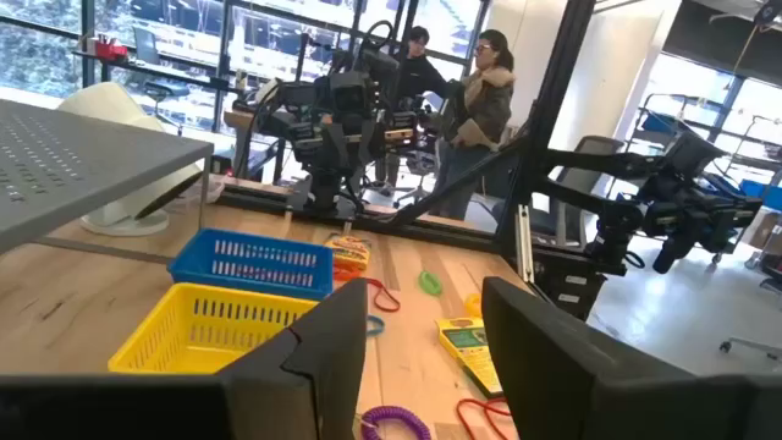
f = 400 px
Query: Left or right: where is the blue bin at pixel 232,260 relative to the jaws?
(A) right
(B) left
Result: B
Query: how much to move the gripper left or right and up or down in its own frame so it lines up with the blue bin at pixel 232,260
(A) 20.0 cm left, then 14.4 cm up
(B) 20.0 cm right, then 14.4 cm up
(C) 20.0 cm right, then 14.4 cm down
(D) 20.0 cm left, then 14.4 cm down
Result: D
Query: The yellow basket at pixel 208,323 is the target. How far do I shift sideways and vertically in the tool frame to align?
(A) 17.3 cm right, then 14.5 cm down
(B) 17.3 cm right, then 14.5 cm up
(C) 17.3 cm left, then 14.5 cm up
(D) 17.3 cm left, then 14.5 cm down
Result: D
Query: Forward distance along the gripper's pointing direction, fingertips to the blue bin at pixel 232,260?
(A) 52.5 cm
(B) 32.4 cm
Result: B
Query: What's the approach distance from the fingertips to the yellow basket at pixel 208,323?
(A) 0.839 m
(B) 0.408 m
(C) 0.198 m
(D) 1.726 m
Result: C
